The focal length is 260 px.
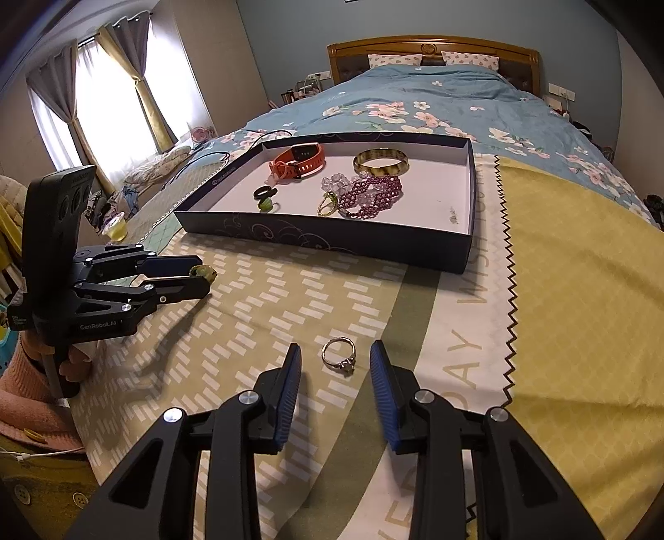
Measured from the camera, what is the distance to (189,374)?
144 mm

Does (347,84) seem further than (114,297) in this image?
Yes

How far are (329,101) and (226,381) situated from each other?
1158 mm

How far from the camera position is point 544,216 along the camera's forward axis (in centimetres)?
16.5

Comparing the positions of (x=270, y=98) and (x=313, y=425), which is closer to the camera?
(x=313, y=425)

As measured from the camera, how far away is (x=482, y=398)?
99 millimetres

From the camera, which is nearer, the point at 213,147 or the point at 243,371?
the point at 243,371

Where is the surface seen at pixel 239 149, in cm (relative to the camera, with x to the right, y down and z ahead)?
(-34.8, -51.3, 80.1)

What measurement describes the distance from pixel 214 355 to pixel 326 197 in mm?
170

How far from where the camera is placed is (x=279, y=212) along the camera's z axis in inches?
9.43

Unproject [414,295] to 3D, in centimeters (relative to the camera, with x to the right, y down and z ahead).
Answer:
(4.9, 0.4, 14.9)

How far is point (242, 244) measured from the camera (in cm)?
22.1

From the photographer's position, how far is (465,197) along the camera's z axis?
199 mm

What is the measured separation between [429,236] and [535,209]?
0.461 ft

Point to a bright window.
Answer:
(111, 103)

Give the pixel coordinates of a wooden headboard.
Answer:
(434, 47)

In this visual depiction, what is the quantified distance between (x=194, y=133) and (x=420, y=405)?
2890 millimetres

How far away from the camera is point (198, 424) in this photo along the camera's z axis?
68 mm

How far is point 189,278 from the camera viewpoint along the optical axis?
16.9 cm
